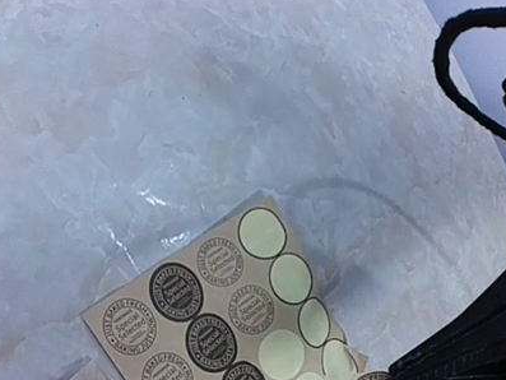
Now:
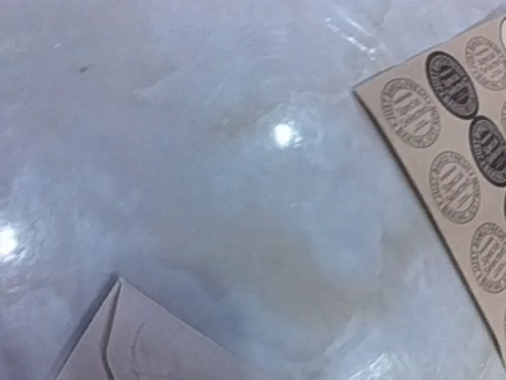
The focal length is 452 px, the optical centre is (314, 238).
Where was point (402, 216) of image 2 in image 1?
out of view
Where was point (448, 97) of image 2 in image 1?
[167, 306]
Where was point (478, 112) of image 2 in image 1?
[201, 311]
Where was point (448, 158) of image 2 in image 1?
[161, 359]
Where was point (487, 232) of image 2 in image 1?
out of view
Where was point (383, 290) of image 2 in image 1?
out of view
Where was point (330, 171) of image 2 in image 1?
out of view
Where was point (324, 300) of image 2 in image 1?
out of view
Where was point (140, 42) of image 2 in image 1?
out of view
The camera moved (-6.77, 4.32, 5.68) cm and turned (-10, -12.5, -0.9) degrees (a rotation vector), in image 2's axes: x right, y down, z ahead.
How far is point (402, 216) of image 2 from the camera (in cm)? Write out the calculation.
In image 1: out of view, so can't triangulate
Depth: about 13.1 cm
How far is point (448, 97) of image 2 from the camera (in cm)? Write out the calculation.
In image 1: (167, 306)
Lens distortion: too large to triangulate
Depth: about 14.9 cm
